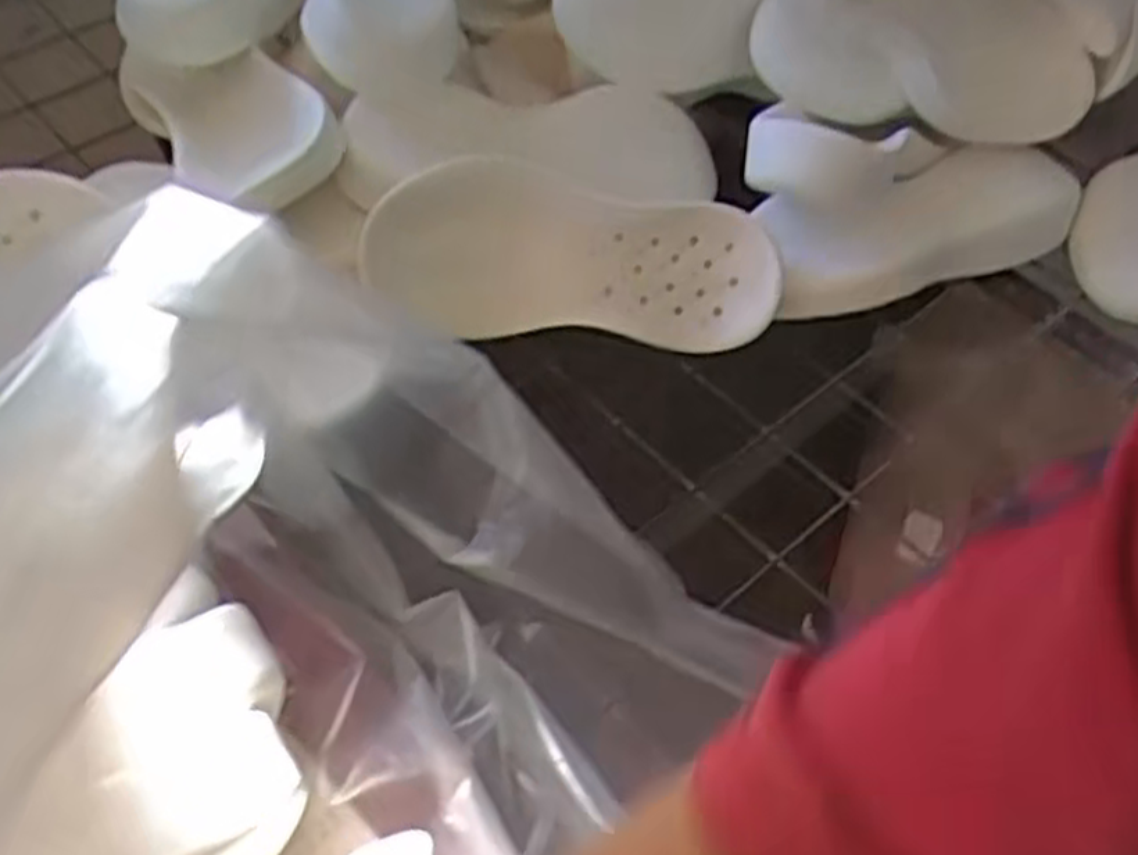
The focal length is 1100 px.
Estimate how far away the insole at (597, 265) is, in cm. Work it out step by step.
Edges: (360, 241), (780, 265)
Real size: about 27.3 cm
Size in pixels = sqrt((780 - 360)^2 + (265 - 241)^2) = 421 px
Depth = focal length * real size / size in pixels = 1100 * 27.3 / 421 = 71.3 cm
